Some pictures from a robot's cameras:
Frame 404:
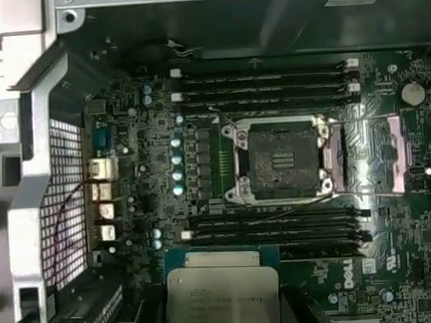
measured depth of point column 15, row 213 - 19.4 cm
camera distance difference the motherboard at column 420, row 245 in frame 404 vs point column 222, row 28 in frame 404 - 8.6 cm
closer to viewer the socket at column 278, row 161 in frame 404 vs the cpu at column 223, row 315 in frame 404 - the cpu
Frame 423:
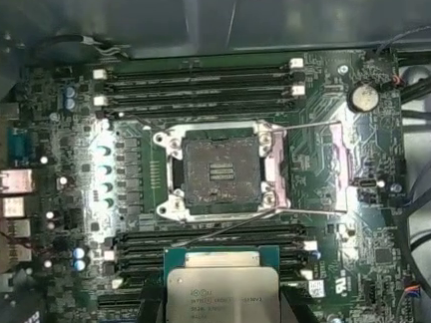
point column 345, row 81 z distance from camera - 31.4 cm
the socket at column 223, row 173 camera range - 30.8 cm
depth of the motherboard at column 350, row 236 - 31.3 cm
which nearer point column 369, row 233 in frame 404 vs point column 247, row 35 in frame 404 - point column 247, row 35 in frame 404
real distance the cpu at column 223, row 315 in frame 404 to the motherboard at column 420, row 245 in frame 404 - 26.2 cm
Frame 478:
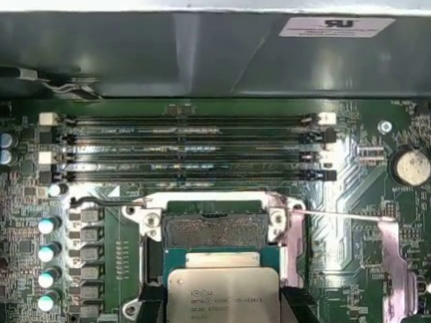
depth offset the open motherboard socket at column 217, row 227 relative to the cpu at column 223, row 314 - 7.0 cm
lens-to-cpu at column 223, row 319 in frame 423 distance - 15.2 cm
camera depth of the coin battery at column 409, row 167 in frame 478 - 22.9 cm
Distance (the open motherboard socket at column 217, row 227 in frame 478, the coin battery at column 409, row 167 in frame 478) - 11.5 cm
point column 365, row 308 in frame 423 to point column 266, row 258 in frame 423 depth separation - 15.3 cm
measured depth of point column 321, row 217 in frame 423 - 31.3 cm
